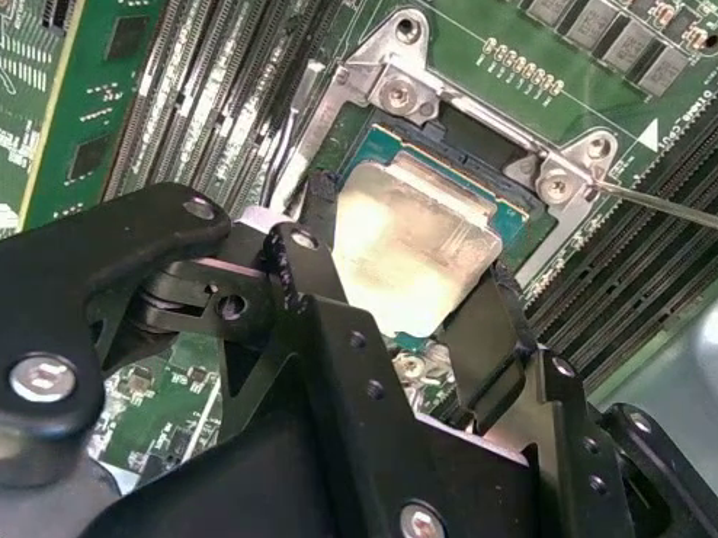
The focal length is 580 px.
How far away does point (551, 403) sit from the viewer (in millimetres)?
102

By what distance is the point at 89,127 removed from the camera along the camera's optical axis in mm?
125

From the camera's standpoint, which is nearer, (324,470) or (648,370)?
(324,470)

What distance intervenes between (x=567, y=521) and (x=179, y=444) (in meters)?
0.169

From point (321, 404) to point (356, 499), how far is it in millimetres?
16

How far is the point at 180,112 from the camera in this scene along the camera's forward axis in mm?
142

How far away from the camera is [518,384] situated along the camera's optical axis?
0.118m

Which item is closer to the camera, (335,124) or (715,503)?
(715,503)

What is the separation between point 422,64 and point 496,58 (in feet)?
0.057

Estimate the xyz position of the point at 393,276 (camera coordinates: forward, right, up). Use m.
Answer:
(0.148, 0.009, -0.002)

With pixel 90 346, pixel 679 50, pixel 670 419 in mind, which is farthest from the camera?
pixel 670 419

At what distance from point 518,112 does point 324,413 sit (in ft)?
0.317

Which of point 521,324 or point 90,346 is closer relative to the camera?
point 90,346

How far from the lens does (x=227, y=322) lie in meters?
0.104

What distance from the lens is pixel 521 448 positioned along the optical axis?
0.327 ft

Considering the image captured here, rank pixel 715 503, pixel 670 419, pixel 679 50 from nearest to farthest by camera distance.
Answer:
pixel 715 503
pixel 679 50
pixel 670 419

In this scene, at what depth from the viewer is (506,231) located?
0.146 meters

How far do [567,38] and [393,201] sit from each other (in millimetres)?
53

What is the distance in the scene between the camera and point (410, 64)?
13.2 cm

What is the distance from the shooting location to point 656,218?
0.503 ft

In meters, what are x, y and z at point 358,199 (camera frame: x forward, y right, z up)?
(0.137, 0.000, 0.016)

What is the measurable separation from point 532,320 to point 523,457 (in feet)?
0.272

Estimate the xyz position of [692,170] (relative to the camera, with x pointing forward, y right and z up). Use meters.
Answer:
(0.146, 0.085, 0.025)
